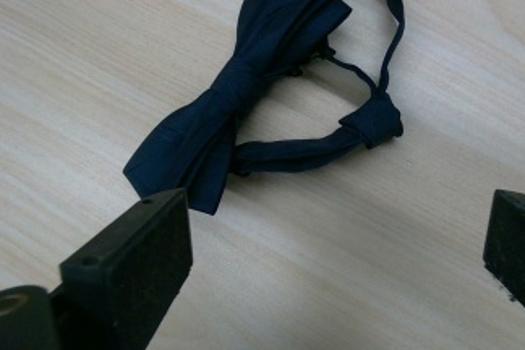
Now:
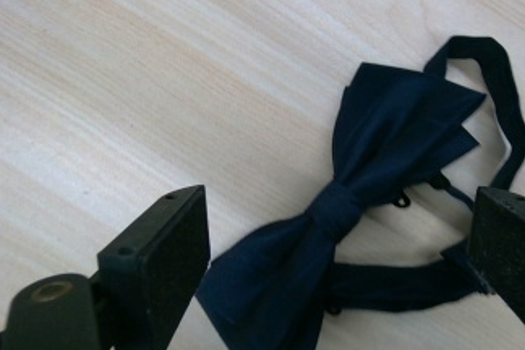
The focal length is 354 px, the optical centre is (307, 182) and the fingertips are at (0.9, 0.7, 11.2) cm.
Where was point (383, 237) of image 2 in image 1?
[294, 120]
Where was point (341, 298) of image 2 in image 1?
[245, 161]
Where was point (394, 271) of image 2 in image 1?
[298, 141]
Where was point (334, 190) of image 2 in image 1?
[232, 64]
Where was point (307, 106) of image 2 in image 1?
[219, 12]
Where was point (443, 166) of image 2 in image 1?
[327, 35]
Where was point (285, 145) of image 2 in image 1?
[204, 47]
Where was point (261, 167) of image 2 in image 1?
[184, 68]
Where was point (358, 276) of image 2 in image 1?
[267, 147]
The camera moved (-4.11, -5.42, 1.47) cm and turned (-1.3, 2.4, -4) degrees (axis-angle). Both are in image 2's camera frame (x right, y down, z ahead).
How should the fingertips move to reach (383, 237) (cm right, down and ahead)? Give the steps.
Match in image 1: (294, 120)
Lens distortion: small
Without the rotation = (294, 120) rotated by (1.3, -2.4, 4) degrees = (284, 110)
Disparity in y = 110 - 237 = -127 px
Pixels from centre = 110 - 182 = -72 px
Depth = (focal length · move down - pixels from centre · move ahead) / disparity = (354 · (-5.42) - (-72) · 1.47) / (-127) = (-1918.68 - (-105.84)) / (-127) = -1812.84 / (-127) = 14.3 cm
Right of the camera = (x - centre x) · depth / focal length = (383 - 307) · 14.3 / 354 = 3.1 cm
Down from the camera = (y - centre y) · depth / focal length = (237 - 182) · 14.3 / 354 = 2.2 cm
Offset = (right, down, depth) - fingertips = (3.1, 2.2, 14.3) - (0.9, 0.7, 11.2) = (2.2, 1.5, 3.1) cm
Would the fingertips close on that exact spot? no
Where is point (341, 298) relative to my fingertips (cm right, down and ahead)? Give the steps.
Match in image 1: (245, 161)
Lens distortion: small
Without the rotation = (245, 161) rotated by (1.3, -2.4, 4) degrees = (231, 148)
Disparity in y = 148 - 298 = -150 px
Pixels from centre = 148 - 182 = -34 px
Depth = (focal length · move down - pixels from centre · move ahead) / disparity = (354 · (-5.42) - (-34) · 1.47) / (-150) = (-1918.68 - (-49.98)) / (-150) = -1868.7 / (-150) = 12.5 cm
Right of the camera = (x - centre x) · depth / focal length = (341 - 307) · 12.5 / 354 = 1.2 cm
Down from the camera = (y - centre y) · depth / focal length = (298 - 182) · 12.5 / 354 = 4.1 cm
Offset = (right, down, depth) - fingertips = (1.2, 4.1, 12.5) - (0.9, 0.7, 11.2) = (0.3, 3.4, 1.3) cm
Would the fingertips close on that exact spot? no
